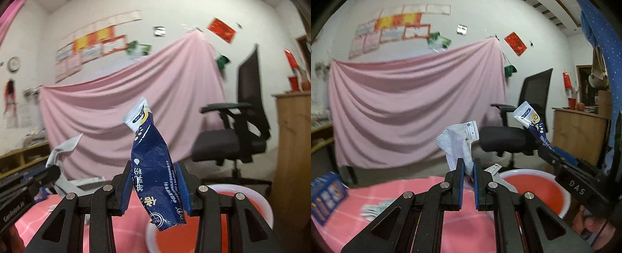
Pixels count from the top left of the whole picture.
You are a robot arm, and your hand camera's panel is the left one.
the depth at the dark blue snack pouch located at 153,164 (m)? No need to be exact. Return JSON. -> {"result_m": 0.11}
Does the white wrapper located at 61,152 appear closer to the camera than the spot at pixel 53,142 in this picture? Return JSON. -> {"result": true}
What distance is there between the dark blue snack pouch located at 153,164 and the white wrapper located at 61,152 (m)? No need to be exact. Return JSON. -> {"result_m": 0.13}
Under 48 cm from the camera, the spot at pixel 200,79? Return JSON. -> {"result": false}
